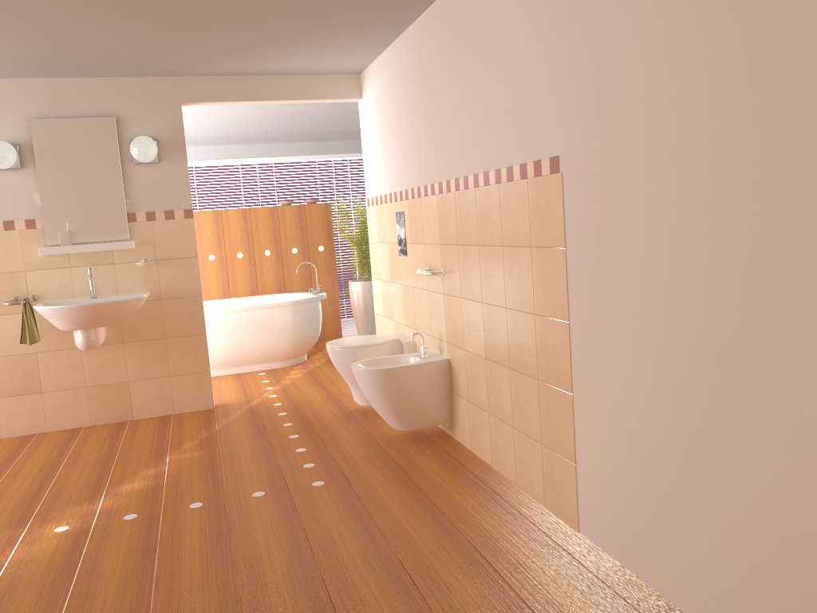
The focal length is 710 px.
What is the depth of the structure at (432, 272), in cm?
390.1
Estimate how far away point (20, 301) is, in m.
4.382
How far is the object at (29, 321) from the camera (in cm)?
443.0
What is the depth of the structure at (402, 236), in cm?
446.1
